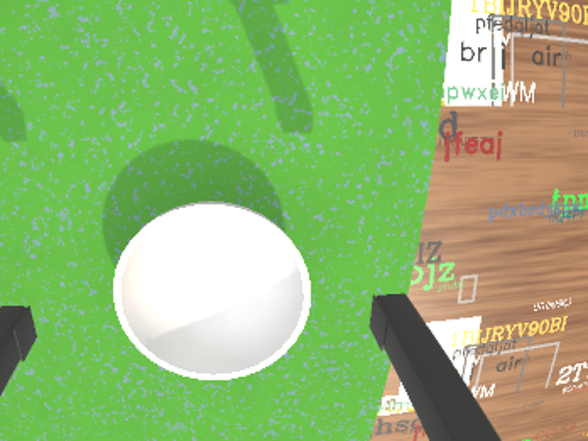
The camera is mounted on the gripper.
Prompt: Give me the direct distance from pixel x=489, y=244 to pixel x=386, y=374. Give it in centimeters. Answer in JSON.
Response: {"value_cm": 9.0}

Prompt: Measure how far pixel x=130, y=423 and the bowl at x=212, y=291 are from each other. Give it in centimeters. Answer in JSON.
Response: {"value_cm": 10.2}

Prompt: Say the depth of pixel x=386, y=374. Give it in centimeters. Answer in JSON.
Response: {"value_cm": 26.6}

